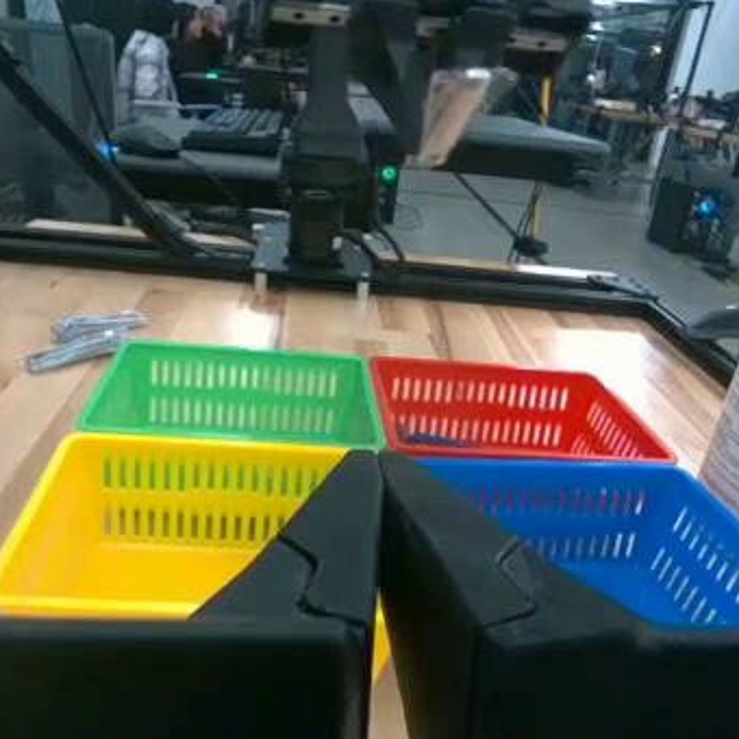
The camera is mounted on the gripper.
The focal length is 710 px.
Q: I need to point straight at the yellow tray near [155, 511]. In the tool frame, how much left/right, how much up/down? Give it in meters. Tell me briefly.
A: Shift 0.091 meters left and 0.135 meters down.
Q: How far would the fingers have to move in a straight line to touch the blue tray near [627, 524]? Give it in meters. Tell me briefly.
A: That's about 0.296 meters.
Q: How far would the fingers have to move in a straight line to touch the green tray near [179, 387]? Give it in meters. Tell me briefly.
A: That's about 0.349 meters.
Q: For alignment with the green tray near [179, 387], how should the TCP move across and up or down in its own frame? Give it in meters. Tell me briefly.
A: You'd move 0.100 meters left and 0.118 meters down.
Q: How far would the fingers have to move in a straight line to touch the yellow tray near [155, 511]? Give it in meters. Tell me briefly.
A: That's about 0.256 meters.
